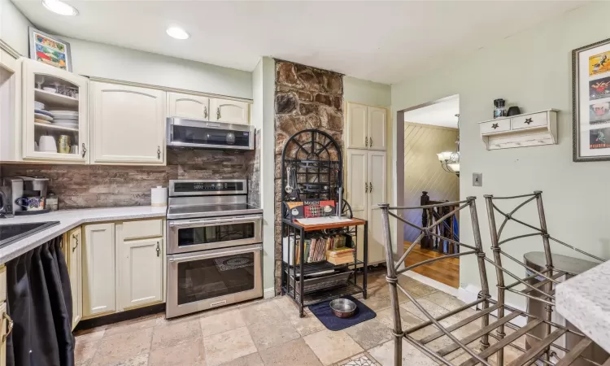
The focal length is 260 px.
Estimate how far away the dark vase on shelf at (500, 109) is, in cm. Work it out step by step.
Opposite edges: (499, 98), (499, 117)
True size ≈ 15.8 cm
Size in pixels = 117 − 98 = 19 px
Depth = focal length × true size ÷ size in pixels = 260 × 15.8 ÷ 19 = 216.2 cm
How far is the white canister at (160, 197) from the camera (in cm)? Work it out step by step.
Opposite edges: (159, 185), (159, 206)
True size ≈ 20.5 cm
Size in pixels = 206 − 185 = 21 px
Depth = focal length × true size ÷ size in pixels = 260 × 20.5 ÷ 21 = 253.8 cm
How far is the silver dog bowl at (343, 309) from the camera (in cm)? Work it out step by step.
Opposite edges: (330, 306), (356, 306)
True size ≈ 23.6 cm
Size in pixels = 356 − 330 = 26 px
Depth = focal length × true size ÷ size in pixels = 260 × 23.6 ÷ 26 = 236.0 cm
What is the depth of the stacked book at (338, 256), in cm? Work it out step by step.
Opposite edges: (326, 258), (354, 254)
True size ≈ 26.8 cm
Size in pixels = √((354 − 326)² + (258 − 254)²) = 28 px
Depth = focal length × true size ÷ size in pixels = 260 × 26.8 ÷ 28 = 248.9 cm
